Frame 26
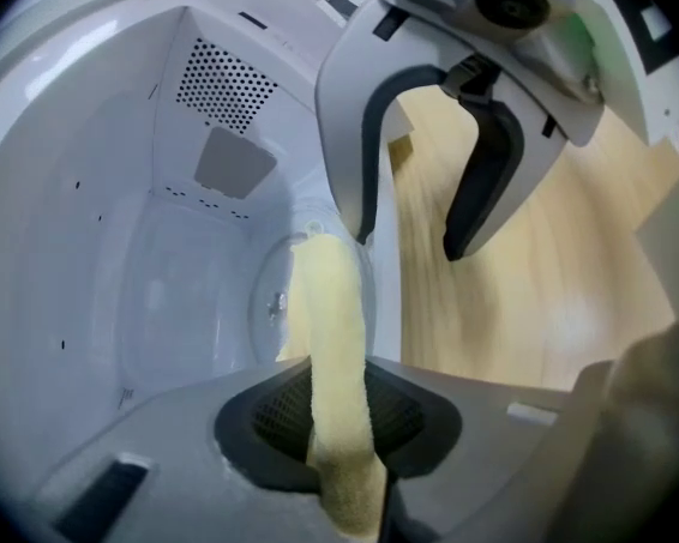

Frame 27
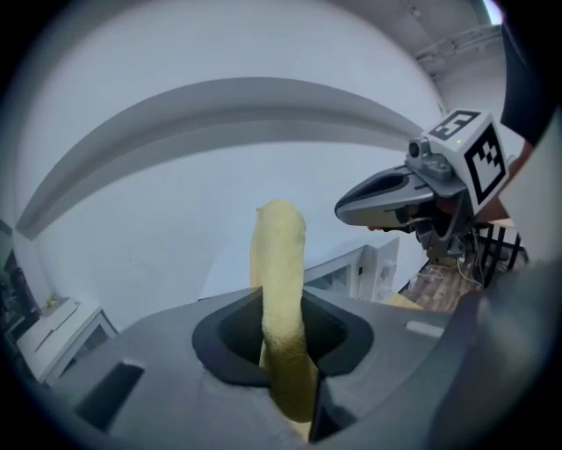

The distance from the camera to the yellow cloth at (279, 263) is 9 centimeters.
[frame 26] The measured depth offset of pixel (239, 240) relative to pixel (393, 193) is 14 centimeters.
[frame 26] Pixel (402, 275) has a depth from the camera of 16 centimeters.
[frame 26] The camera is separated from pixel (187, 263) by 24 centimeters.
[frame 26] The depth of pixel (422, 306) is 14 centimeters.
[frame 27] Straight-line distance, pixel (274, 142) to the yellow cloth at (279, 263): 51 centimeters.
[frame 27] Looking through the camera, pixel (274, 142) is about 47 centimeters away.
